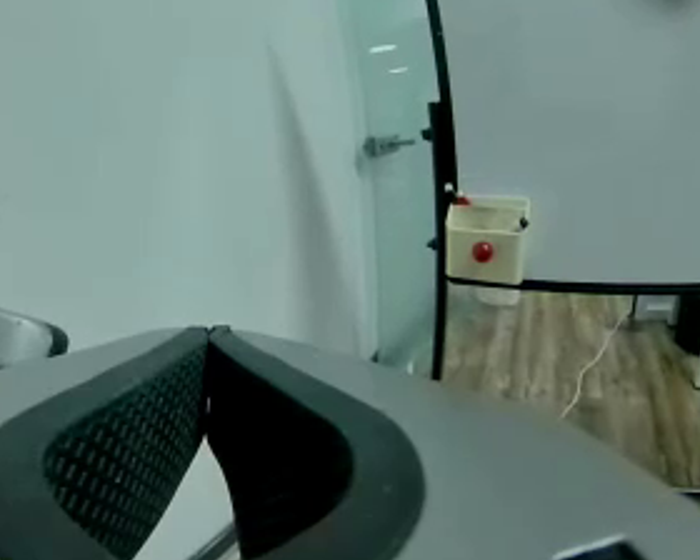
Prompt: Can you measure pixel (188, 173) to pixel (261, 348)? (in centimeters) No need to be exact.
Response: 67 centimeters

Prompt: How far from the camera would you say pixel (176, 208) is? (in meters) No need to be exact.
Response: 0.66 meters

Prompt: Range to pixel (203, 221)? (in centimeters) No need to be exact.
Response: 74 centimeters

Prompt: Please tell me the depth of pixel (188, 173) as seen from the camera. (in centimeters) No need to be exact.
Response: 67 centimeters

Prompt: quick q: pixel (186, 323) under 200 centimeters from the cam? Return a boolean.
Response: True

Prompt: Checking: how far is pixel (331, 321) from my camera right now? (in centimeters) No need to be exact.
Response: 134 centimeters

